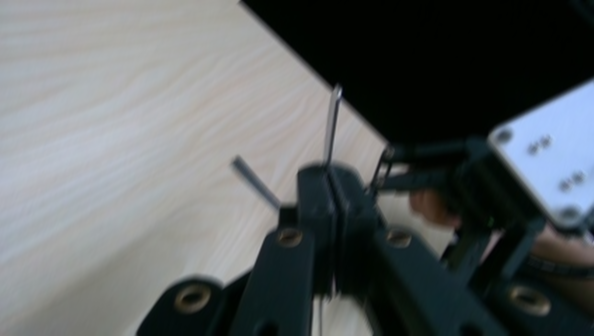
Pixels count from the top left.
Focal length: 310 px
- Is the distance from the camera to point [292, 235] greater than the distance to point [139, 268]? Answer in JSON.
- {"result": false}
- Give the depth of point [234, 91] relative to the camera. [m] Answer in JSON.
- {"result_m": 0.310}
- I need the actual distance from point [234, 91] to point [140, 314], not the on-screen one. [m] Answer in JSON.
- {"result_m": 0.219}
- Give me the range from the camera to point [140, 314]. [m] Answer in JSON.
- {"result_m": 0.155}
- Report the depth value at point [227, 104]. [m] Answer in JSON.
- {"result_m": 0.293}
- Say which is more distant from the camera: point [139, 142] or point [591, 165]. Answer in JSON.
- {"result": "point [139, 142]"}
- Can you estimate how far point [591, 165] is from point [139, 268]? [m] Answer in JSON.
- {"result_m": 0.233}
